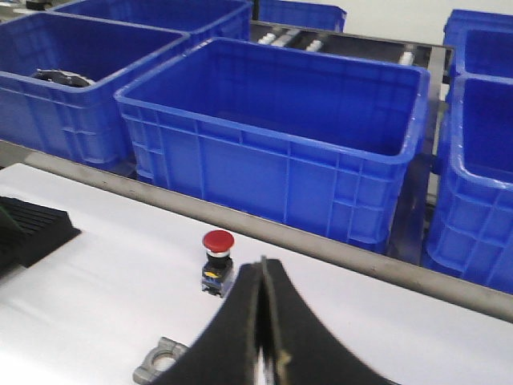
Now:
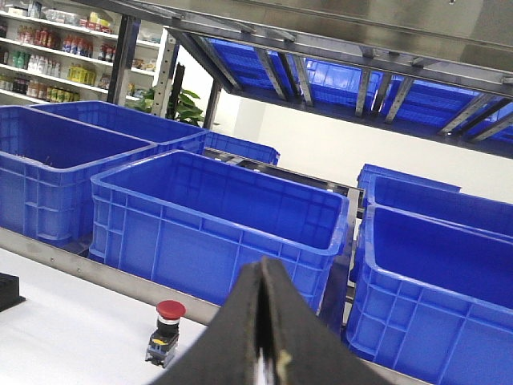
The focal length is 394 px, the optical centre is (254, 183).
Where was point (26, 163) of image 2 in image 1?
[48, 86]
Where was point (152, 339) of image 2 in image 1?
[204, 272]
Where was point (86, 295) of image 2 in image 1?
[141, 219]
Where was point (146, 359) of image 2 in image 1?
[203, 289]
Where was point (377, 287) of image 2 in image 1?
[466, 197]
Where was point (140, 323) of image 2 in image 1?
[196, 247]
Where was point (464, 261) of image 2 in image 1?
out of view
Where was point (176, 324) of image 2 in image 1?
[227, 255]
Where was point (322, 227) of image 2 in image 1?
[396, 111]
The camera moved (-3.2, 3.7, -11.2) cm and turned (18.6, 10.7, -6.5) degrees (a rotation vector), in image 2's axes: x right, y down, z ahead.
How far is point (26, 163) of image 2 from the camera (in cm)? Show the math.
Same point in image 1: (48, 86)
Lens distortion: small
With the camera's turn undone = (48, 86) rotated by (-18.6, -10.7, 6.5) degrees = (-40, 183)
Disparity in x = -40 - 26 = -66 px
Pixels from centre = -40 - 254 = -294 px
Depth = (focal length * move right - pixels from centre * move ahead) / disparity = (394 * (-3.2) - (-294) * (-11.2)) / (-66) = (-1260.8 - 3292.8) / (-66) = -4553.6 / (-66) = 69.0 cm
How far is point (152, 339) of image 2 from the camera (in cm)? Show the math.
Same point in image 1: (204, 272)
Lens distortion: small
With the camera's turn undone = (204, 272) rotated by (-18.6, -10.7, 6.5) degrees = (93, 419)
Disparity in y = 419 - 339 = 80 px
Pixels from centre = 419 - 183 = 236 px
Depth = (focal length * move down - pixels from centre * move ahead) / disparity = (394 * 3.7 - 236 * (-11.2)) / 80 = (1457.8 - (-2643.2)) / 80 = 4101 / 80 = 51.3 cm
